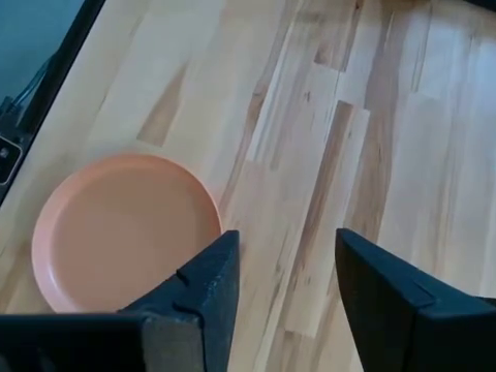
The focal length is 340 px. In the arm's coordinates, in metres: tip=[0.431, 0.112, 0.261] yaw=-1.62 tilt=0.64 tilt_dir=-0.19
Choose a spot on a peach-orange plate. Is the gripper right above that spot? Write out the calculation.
Peach-orange plate: at (129, 221)
Spot straight below the gripper: (242, 268)
Offset right in the picture: about -0.124 m
Offset up in the picture: about 0.048 m
Picture right, in the arm's axes = (cos(yaw), sin(yaw)) = (cos(-1.62), sin(-1.62)) = (-0.049, -0.999)
Picture up, in the arm's axes = (-sin(yaw), cos(yaw)) = (0.999, -0.049)
Move = offset right * picture right + offset up * picture up = -0.124 * (-0.049, -0.999) + 0.048 * (0.999, -0.049) = (0.054, 0.122) m
Goal = tip + move = (0.431, 0.112) + (0.054, 0.122) = (0.485, 0.234) m
Distance to move = sqrt(0.054^2 + 0.122^2) = 0.133 m
Lined up (within 0.02 m)? 0.133 >= 0.02, so no
